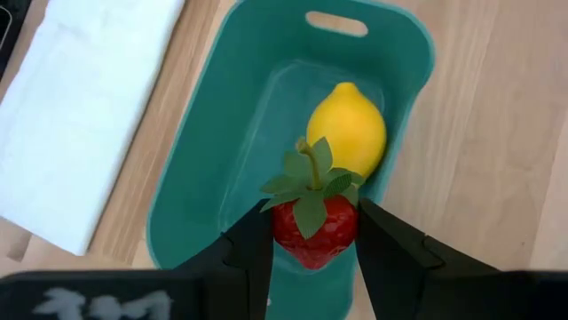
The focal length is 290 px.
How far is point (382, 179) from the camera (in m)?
0.140
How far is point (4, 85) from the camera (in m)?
0.247
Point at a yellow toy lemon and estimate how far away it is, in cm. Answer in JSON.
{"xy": [346, 120], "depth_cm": 14.4}
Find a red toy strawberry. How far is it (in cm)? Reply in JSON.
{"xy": [314, 200], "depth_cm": 9.3}
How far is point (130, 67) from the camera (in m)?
0.218
